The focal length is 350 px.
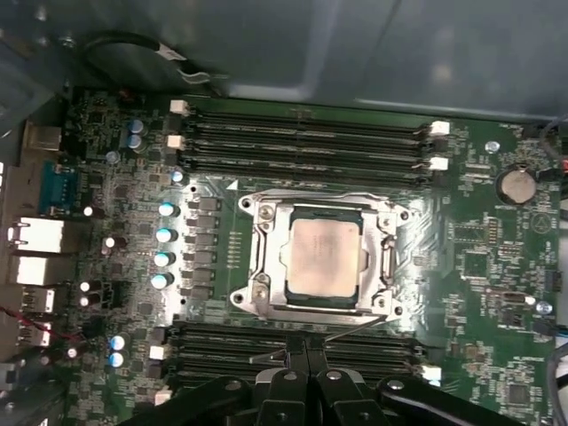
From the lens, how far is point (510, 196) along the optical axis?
0.674 ft

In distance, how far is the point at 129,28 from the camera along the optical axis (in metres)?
0.153

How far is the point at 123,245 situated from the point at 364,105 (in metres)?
0.163

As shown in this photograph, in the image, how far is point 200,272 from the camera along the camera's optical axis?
0.654 ft

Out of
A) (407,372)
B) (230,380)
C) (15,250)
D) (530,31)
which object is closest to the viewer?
(230,380)

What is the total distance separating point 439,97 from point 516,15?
0.234ft

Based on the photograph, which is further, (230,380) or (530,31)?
(530,31)

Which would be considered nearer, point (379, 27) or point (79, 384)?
point (379, 27)

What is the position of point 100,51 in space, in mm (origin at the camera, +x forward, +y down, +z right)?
(166, -79, -86)

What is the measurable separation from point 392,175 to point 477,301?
0.090 m

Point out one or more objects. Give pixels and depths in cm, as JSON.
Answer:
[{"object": "cpu cover", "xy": [267, 232], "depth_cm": 20.4}]

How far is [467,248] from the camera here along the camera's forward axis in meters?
0.209

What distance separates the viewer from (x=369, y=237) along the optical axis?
202 millimetres

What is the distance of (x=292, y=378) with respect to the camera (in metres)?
0.107

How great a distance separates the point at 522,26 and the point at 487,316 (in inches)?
6.10

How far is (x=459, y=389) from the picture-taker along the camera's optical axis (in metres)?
0.204

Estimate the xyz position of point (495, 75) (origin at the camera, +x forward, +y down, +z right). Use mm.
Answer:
(165, -67, 102)

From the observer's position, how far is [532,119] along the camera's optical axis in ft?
0.683
